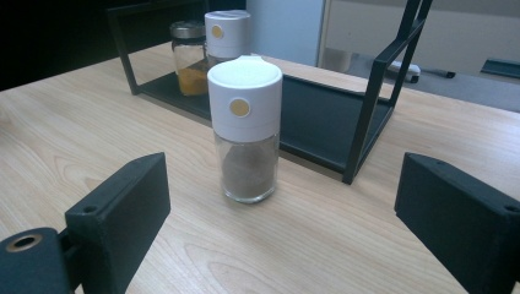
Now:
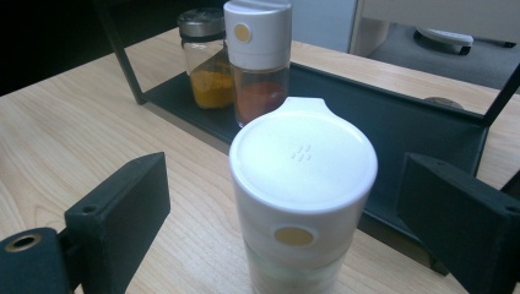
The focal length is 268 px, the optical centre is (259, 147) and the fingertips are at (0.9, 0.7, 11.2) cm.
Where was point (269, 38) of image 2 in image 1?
[235, 35]
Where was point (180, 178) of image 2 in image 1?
[169, 138]
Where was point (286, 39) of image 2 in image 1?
[247, 37]
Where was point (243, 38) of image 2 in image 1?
[217, 35]
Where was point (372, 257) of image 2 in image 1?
[304, 177]
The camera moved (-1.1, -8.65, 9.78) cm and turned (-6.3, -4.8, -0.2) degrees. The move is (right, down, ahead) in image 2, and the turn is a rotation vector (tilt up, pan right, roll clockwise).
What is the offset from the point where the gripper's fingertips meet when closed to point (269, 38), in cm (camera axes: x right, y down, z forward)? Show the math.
In image 1: (235, 35)
Lens distortion: small
With the camera's turn undone = (235, 35) rotated by (6.3, 4.8, 0.2) degrees = (257, -1)
Shift in y = -1 - 38 = -39 px
Pixels from centre = -1 - 147 = -148 px
Depth = (focal length · move down - pixels from centre · move ahead) / shift = (268 · (-8.65) - (-148) · 9.78) / (-39) = (-2318.2 - (-1447.44)) / (-39) = -870.76 / (-39) = 22.3 cm
Right of the camera = (x - centre x) · depth / focal length = (269 - 259) · 22.3 / 268 = 0.8 cm
Down from the camera = (y - centre y) · depth / focal length = (38 - 147) · 22.3 / 268 = -9.1 cm
Offset = (right, down, depth) - fingertips = (0.8, -9.1, 22.3) - (0.9, 0.7, 11.2) = (-0.1, -9.8, 11.1) cm
Between the fingers? no
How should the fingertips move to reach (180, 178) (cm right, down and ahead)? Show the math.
In image 1: (169, 138)
Lens distortion: small
With the camera's turn undone = (169, 138) rotated by (6.3, 4.8, 0.2) degrees = (193, 109)
Shift in y = 109 - 178 = -69 px
Pixels from centre = 109 - 147 = -38 px
Depth = (focal length · move down - pixels from centre · move ahead) / shift = (268 · (-8.65) - (-38) · 9.78) / (-69) = (-2318.2 - (-371.64)) / (-69) = -1946.56 / (-69) = 28.2 cm
Right of the camera = (x - centre x) · depth / focal length = (180 - 259) · 28.2 / 268 = -8.3 cm
Down from the camera = (y - centre y) · depth / focal length = (178 - 147) · 28.2 / 268 = 3.3 cm
Offset = (right, down, depth) - fingertips = (-8.3, 3.3, 28.2) - (0.9, 0.7, 11.2) = (-9.2, 2.6, 17.0) cm
Between the fingers? no
